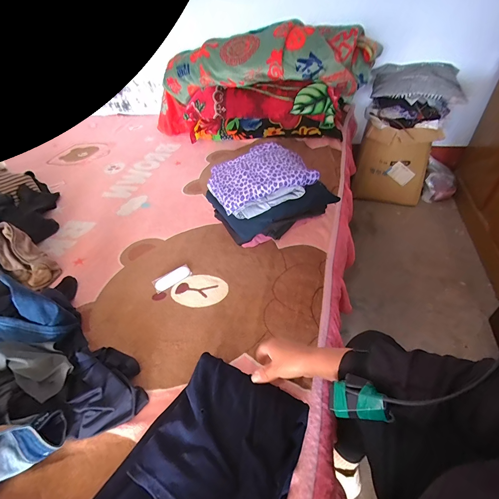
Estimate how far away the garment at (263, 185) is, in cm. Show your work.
Endpoints: (217, 200), (301, 158)
Actual size: about 25.8 cm
Size in the image = sqrt((301 - 217)^2 + (200 - 158)^2) = 94 px
Focal length: about 280 px
Depth = focal length * actual size / size in the image = 280 * 25.8 / 94 = 76.9 cm
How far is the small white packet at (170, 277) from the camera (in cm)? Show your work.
Endpoints: (154, 288), (190, 269)
Actual size: about 10.6 cm
Size in the image = sqrt((190 - 154)^2 + (288 - 269)^2) = 41 px
Depth = focal length * actual size / size in the image = 280 * 10.6 / 41 = 72.4 cm
